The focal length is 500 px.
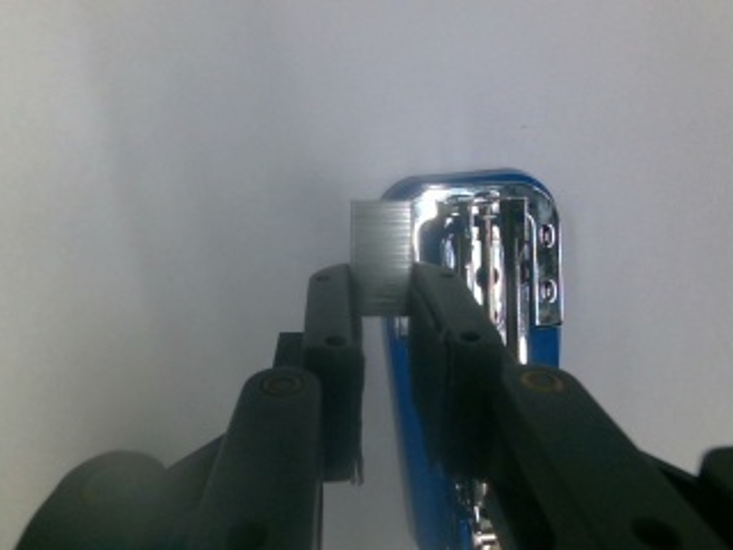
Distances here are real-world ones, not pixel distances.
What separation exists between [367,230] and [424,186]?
0.174ft

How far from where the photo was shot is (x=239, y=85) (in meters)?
0.16

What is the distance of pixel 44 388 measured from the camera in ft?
0.57

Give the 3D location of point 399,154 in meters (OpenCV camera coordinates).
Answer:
(0.011, -0.040, 0.167)

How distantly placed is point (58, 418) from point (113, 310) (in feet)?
0.15

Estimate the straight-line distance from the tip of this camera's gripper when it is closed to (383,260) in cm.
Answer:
1.0

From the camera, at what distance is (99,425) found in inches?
6.91

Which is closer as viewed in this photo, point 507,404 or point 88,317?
point 507,404

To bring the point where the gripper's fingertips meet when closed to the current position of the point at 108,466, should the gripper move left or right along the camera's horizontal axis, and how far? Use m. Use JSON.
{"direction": "left", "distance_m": 0.033}

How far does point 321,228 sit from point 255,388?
0.342 feet

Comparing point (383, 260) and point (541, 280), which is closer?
point (383, 260)

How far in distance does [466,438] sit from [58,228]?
0.15 metres

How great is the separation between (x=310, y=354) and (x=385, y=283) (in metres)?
0.04

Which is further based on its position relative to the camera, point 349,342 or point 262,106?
point 262,106

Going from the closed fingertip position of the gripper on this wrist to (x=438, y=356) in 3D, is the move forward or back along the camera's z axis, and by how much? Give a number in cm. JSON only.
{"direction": "back", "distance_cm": 2.9}

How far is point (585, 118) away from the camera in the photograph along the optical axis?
0.549 ft

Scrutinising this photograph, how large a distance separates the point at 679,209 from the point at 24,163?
0.22m

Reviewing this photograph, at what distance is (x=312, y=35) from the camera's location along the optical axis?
0.16 m

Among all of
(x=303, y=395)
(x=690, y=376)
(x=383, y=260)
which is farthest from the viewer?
(x=690, y=376)

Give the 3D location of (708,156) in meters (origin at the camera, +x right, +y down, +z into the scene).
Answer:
(0.113, -0.039, 0.171)

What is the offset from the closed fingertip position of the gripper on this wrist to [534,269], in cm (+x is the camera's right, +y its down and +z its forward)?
(5.0, -0.8, 4.3)

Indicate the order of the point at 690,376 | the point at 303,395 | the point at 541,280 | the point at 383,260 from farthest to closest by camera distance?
the point at 690,376
the point at 541,280
the point at 383,260
the point at 303,395

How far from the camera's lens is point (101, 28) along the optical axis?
0.16 m

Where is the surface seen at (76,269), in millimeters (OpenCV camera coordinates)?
(-101, -2, 167)

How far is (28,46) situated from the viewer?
0.514 feet

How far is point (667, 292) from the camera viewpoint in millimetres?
177

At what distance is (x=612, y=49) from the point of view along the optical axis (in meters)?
0.17
